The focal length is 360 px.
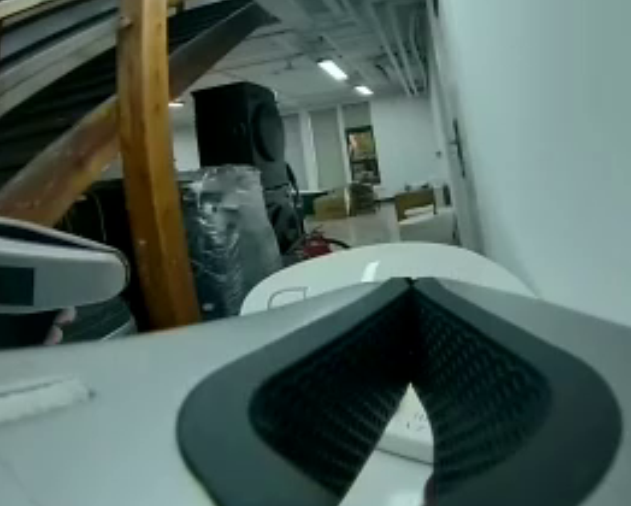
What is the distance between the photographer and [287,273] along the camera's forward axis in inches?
41.89

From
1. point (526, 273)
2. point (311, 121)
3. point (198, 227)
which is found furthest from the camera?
point (311, 121)

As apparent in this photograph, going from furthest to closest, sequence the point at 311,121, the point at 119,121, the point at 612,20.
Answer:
the point at 311,121 → the point at 119,121 → the point at 612,20

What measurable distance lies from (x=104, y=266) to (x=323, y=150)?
4.562 metres

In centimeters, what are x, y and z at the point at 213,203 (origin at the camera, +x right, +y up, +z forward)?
(-49.6, 22.0, 183.1)

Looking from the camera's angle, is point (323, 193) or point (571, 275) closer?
point (571, 275)

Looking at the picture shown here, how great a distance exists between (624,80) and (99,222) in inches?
82.52

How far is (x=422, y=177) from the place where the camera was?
4310 mm

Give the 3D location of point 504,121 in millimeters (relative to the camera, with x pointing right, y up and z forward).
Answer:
(335, 219, 567)

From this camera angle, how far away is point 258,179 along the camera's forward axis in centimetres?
222.2

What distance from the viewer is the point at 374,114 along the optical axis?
4244 mm

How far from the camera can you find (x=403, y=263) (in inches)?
36.19

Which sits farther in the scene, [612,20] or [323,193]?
[323,193]

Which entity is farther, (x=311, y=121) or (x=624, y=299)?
(x=311, y=121)

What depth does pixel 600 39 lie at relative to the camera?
179mm

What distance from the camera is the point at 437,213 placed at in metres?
3.879

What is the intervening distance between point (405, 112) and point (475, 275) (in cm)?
388.3

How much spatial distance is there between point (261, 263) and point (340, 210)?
8.998 ft

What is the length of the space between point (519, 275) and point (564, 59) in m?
0.568

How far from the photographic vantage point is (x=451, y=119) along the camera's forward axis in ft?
5.936

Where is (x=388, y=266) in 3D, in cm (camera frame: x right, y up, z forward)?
(18.0, -3.7, 93.9)

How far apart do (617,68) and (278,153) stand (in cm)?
282.6

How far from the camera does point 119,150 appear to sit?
4.546 ft
